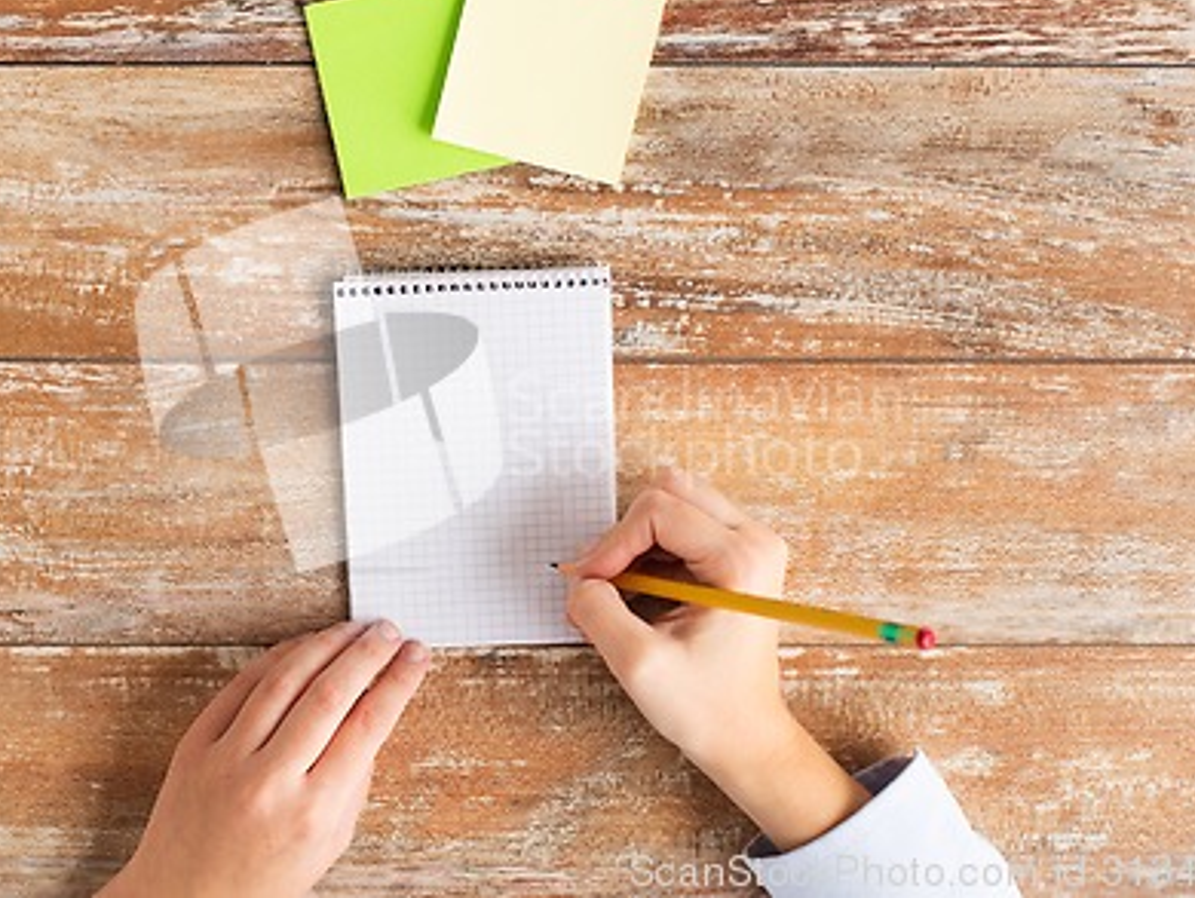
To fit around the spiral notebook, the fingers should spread 13.0 cm.
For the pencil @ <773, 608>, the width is 0.7 cm.
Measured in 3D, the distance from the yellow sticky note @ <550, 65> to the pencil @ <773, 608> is 28.1 cm.
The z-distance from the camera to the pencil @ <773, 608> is 99.5 cm.
